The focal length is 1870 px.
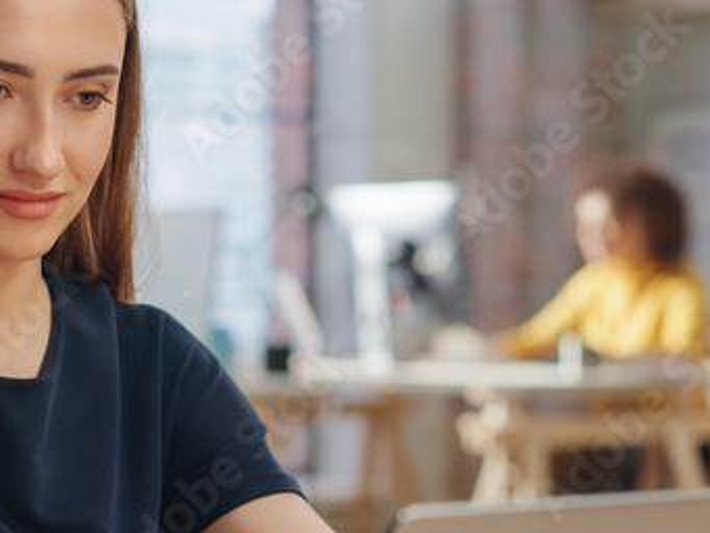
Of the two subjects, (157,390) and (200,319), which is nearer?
(157,390)

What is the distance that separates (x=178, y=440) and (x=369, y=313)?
4341mm

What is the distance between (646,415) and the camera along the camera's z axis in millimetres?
5512

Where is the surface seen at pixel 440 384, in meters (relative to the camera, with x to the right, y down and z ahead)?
(0.24, 0.33, 5.18)

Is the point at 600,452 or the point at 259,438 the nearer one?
the point at 259,438

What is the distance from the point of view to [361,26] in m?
6.38

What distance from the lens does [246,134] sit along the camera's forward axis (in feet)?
20.0

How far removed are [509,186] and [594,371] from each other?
150cm

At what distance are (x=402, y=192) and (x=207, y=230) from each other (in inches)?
81.8

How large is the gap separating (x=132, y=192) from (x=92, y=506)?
0.93 feet

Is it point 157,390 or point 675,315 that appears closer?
point 157,390

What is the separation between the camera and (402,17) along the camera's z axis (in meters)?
6.45

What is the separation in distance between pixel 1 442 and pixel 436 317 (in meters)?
4.76

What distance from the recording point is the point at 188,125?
587cm

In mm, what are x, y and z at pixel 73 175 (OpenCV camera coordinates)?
(-194, -62, 1305)

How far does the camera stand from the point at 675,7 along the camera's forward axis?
6.62 m

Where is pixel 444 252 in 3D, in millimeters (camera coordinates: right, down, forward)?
(291, -43, 6060)

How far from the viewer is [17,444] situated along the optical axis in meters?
1.36

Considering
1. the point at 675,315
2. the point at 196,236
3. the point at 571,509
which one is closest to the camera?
the point at 571,509

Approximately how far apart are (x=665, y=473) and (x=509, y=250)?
1.18 meters

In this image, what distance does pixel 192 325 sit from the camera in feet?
11.8

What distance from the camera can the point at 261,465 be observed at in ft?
4.70

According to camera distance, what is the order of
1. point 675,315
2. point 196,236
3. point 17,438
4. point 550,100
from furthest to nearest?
point 550,100 → point 675,315 → point 196,236 → point 17,438
